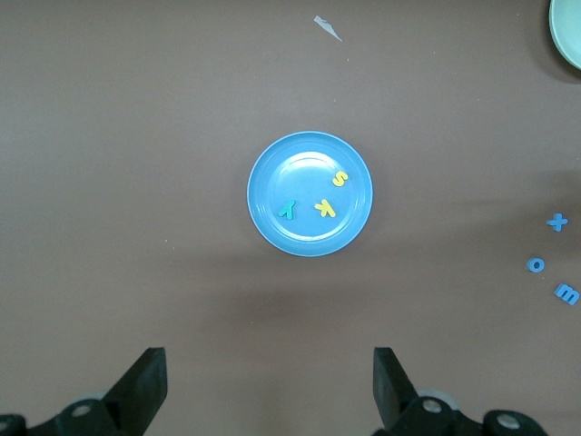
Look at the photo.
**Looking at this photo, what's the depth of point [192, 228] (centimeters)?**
58.5 centimeters

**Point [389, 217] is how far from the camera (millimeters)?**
582 millimeters

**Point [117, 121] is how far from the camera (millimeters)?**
563 millimeters

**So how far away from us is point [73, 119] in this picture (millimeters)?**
562 millimeters

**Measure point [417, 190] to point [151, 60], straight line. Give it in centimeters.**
47.3 centimeters

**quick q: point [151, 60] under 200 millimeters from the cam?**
nope

